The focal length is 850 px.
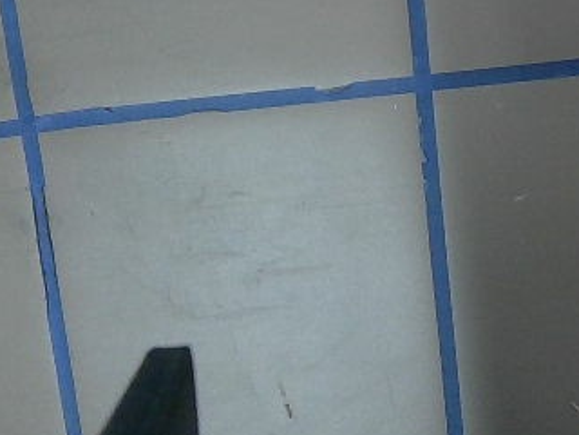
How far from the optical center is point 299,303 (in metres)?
0.529

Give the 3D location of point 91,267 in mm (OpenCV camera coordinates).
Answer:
(-121, 30, 544)

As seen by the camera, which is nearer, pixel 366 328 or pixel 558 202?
pixel 558 202

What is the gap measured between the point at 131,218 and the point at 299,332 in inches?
4.90

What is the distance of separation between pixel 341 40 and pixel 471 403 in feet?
0.775

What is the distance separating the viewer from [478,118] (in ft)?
1.602

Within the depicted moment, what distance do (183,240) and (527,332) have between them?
0.218 metres

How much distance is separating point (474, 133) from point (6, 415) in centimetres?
34.7

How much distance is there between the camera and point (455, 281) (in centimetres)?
51.1

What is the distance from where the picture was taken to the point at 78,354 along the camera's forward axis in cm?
55.7

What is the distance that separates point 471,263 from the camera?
0.507m

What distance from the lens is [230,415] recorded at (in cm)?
55.1

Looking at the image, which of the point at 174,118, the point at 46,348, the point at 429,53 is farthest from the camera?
the point at 46,348

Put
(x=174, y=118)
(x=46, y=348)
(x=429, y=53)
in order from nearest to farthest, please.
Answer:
(x=429, y=53), (x=174, y=118), (x=46, y=348)

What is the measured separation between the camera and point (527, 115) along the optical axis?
1.586 ft

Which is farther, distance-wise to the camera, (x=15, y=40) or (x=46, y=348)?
(x=46, y=348)

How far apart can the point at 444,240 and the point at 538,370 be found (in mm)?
100

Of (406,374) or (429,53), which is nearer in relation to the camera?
(429,53)

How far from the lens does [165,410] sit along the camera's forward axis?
13.1cm

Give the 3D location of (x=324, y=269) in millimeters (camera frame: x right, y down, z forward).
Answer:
(22, 31, 522)

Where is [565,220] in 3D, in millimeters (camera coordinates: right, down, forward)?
(164, 2, 493)

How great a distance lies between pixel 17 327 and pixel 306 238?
19.2cm

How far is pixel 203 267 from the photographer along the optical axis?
533 millimetres
